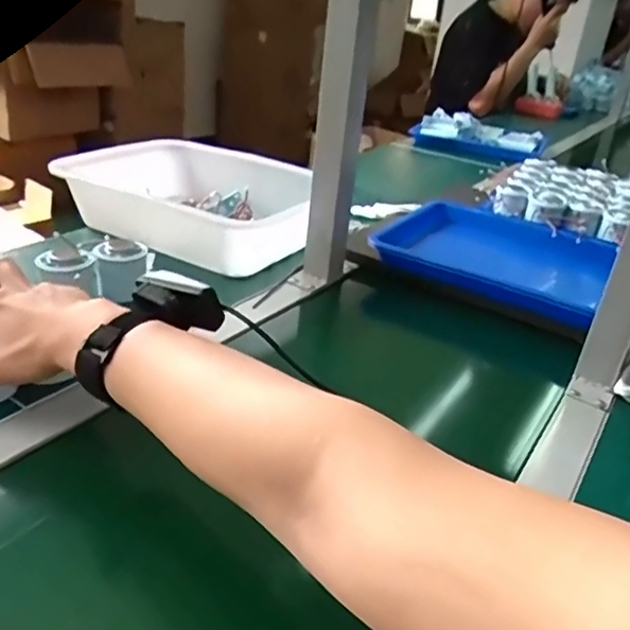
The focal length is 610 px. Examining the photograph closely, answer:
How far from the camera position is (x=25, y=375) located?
44.0cm

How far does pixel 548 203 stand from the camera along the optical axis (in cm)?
90.0

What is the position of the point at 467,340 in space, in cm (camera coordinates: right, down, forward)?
(18.8, 3.2, 74.8)

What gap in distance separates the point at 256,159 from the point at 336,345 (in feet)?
1.071

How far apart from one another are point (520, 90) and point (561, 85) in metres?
0.131

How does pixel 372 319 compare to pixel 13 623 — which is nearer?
pixel 13 623

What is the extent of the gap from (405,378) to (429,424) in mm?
71

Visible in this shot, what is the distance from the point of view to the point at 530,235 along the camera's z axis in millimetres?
886

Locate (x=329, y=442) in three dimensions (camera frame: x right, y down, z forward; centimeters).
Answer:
(0.7, 5.9, 27.9)

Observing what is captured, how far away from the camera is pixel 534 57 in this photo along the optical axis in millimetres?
1978

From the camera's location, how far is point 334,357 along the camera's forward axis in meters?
0.812

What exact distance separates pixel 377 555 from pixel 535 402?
1.726 feet

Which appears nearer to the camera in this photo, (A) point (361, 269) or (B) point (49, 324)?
(B) point (49, 324)

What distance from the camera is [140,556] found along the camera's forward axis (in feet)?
1.438

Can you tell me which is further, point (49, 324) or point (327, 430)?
point (49, 324)

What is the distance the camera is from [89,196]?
78.5 centimetres

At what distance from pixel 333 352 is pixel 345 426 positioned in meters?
0.522

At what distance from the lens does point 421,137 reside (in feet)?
4.968

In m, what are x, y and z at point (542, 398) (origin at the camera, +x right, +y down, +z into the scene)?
(0.268, 0.098, 0.712)

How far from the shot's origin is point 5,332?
1.472 ft

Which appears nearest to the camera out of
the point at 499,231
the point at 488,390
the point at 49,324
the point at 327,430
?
the point at 327,430

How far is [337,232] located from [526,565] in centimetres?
54.0

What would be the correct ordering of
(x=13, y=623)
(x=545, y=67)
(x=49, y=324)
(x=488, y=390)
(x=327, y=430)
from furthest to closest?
(x=545, y=67) > (x=488, y=390) > (x=13, y=623) > (x=49, y=324) > (x=327, y=430)
